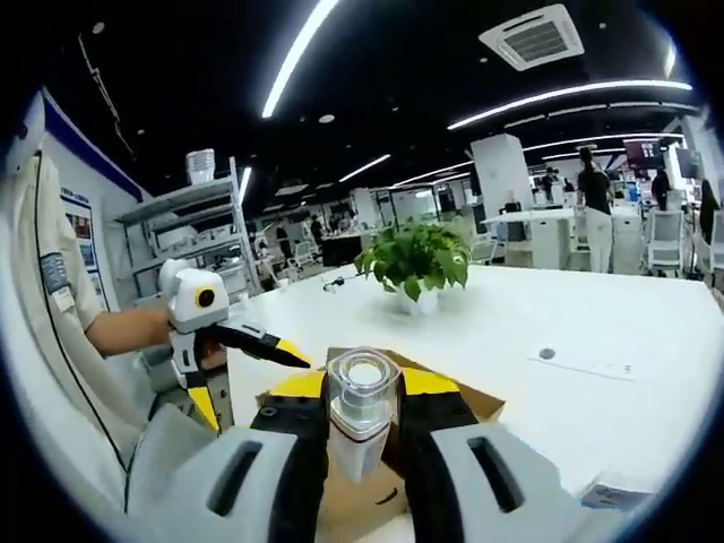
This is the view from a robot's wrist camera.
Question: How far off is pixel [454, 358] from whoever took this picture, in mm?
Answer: 491 millimeters

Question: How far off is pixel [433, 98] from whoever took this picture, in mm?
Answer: 2777 millimeters

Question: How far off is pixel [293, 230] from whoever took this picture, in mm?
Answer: 6040 millimeters

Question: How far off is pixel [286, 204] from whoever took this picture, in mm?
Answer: 5801 millimeters

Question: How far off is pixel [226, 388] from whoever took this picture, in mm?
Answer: 1628 millimeters

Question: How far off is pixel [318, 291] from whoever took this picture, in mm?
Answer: 1372 millimeters

